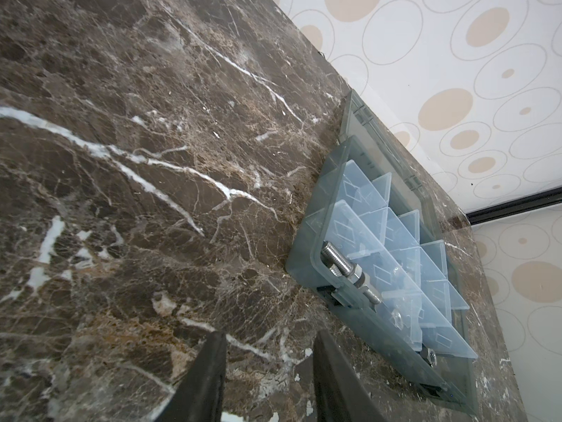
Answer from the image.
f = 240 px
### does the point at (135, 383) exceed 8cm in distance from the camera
Yes

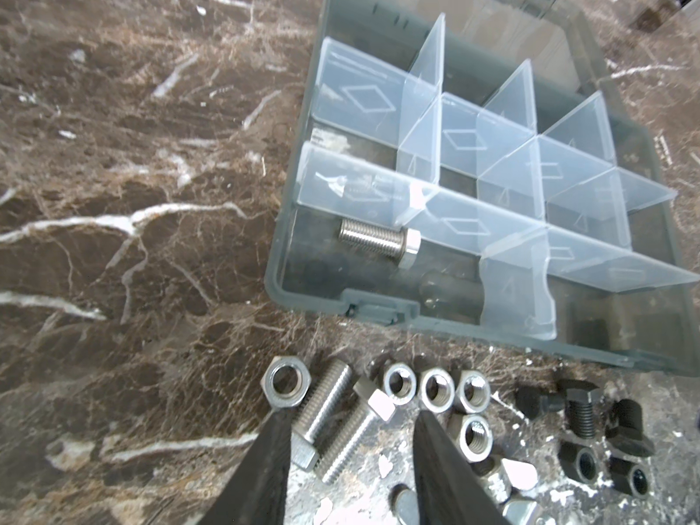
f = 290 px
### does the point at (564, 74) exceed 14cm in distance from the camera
Yes

